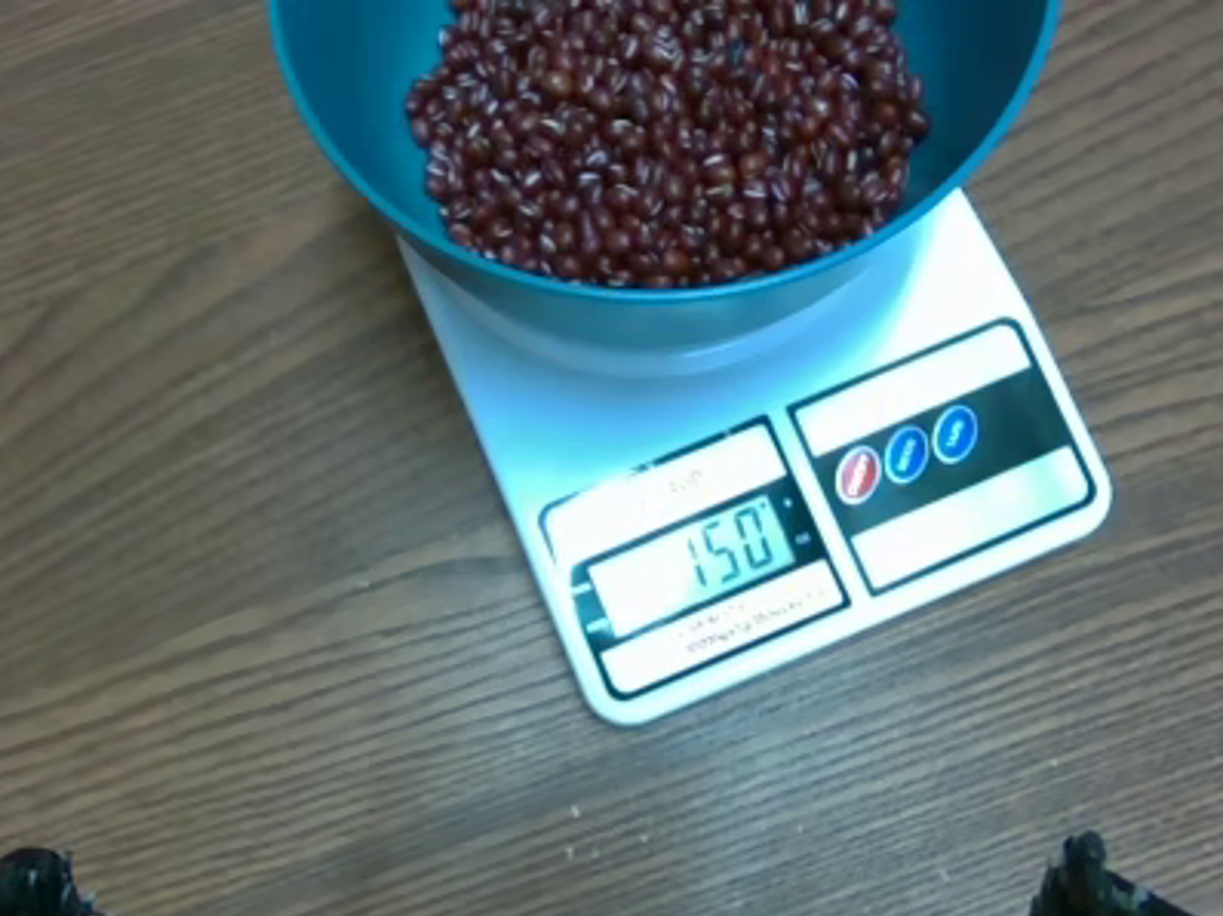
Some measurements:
In this image, the depth of the white scale seen at 766,496 is roughly 26.7 cm.
In this image, the depth of the display seen at 726,551 is roughly 26.6 cm.
Width-wise, the display seen at 726,551 comes in at 2.0 cm.
From the viewpoint of this photo, the bean-filled bowl seen at 643,164 is 24.6 cm away.
